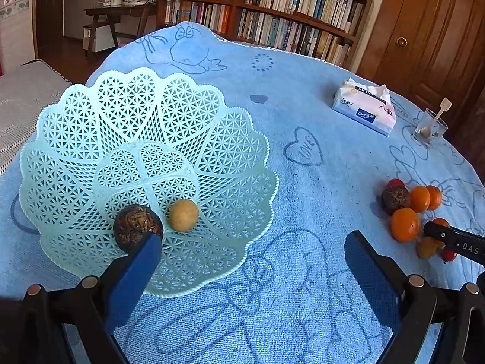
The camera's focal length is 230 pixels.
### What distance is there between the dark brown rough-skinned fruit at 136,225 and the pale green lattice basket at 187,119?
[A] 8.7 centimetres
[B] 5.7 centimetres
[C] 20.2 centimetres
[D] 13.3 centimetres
D

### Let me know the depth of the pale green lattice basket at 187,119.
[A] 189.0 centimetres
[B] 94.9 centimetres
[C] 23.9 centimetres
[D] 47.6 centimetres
C

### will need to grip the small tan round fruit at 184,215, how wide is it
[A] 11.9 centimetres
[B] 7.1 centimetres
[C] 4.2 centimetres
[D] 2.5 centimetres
D

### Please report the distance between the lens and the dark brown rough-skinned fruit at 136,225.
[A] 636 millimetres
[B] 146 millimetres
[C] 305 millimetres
B

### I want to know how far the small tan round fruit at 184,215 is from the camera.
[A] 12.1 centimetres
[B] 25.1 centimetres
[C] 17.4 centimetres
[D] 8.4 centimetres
C

